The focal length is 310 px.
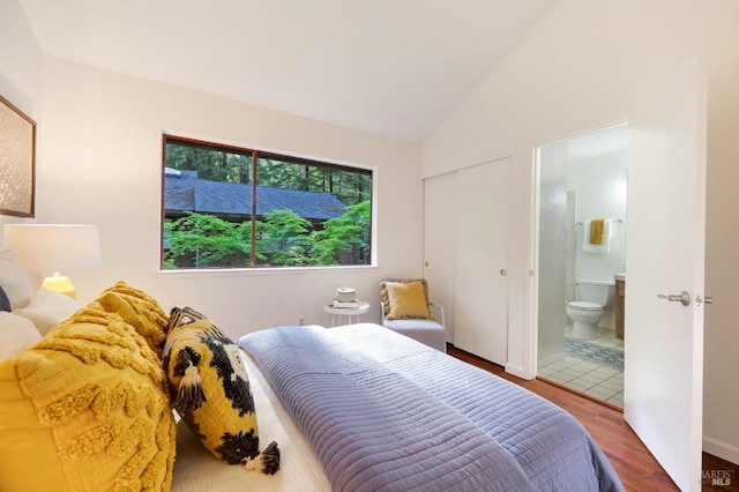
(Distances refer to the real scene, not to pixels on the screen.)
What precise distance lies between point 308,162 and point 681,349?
3.13 metres

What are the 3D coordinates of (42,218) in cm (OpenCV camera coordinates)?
(-218, -18, 209)

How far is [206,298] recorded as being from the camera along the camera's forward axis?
2674mm

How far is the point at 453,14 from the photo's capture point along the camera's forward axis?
2.36 m

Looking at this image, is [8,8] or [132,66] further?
[132,66]

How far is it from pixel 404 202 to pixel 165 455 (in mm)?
3310

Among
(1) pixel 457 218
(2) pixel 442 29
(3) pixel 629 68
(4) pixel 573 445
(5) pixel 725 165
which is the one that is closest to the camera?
(4) pixel 573 445

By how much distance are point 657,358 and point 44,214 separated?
3.86 metres

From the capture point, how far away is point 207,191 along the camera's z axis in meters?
2.83

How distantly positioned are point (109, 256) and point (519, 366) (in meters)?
3.40

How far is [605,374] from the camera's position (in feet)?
9.23

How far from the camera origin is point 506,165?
2.88 m

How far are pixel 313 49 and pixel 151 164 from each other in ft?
5.12

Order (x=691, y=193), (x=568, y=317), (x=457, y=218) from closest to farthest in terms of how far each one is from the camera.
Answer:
1. (x=691, y=193)
2. (x=457, y=218)
3. (x=568, y=317)

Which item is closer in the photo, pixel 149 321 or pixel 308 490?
pixel 308 490

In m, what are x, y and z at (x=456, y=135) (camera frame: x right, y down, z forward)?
(0.93, -1.17, 3.34)

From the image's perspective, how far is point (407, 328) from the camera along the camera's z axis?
2781 millimetres

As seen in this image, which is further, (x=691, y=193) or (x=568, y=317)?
(x=568, y=317)

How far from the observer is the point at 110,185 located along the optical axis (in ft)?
7.63

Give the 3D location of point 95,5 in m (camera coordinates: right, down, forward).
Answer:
(-1.66, -1.46, 1.91)

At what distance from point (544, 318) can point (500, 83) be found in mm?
2219

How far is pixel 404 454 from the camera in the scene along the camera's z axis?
0.82m

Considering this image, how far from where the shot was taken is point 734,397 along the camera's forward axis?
1.70m
